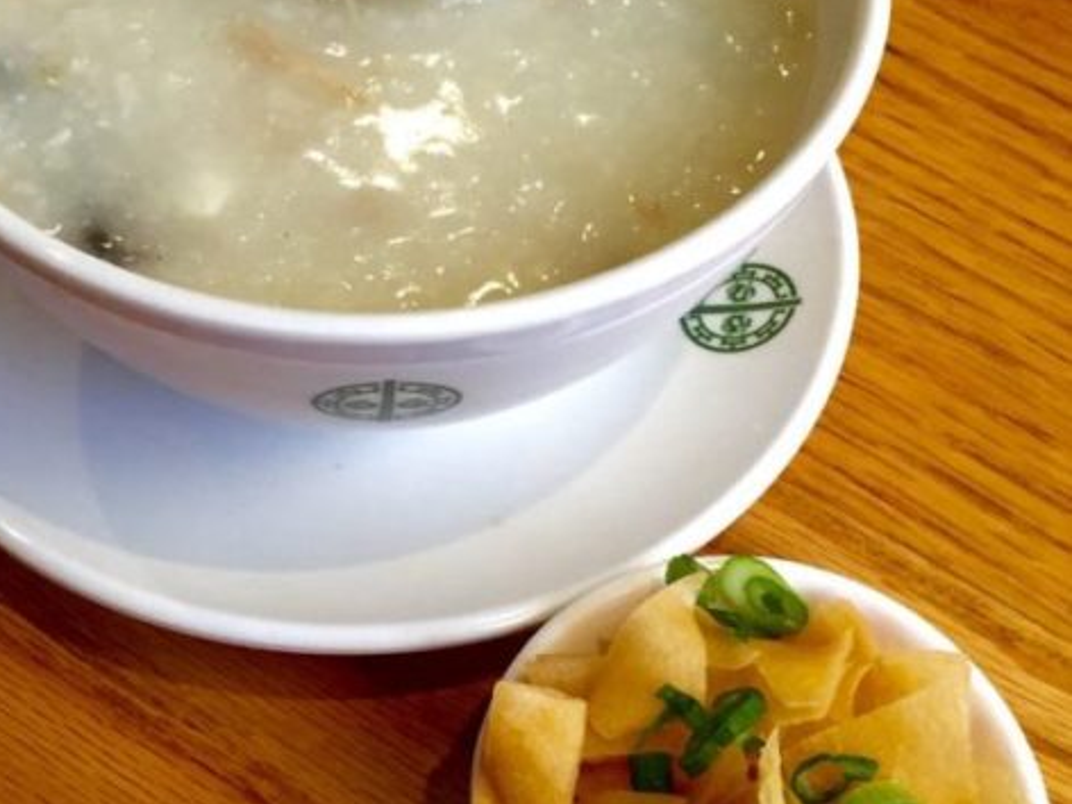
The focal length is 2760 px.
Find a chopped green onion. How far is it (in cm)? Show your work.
Position in the image: (752, 600)
Endpoints: (705, 582), (807, 623)
Span in pixels = sqrt((807 - 705)^2 + (623 - 582)^2) = 110 px
Actual span ≈ 1.6 cm
Distance = focal length * actual span / span in pixels = 2760 * 1.6 / 110 = 40.1 cm
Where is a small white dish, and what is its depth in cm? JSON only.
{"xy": [335, 482], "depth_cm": 41.8}
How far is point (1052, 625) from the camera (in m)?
0.429
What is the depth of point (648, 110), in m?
0.419
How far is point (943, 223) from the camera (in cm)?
47.7
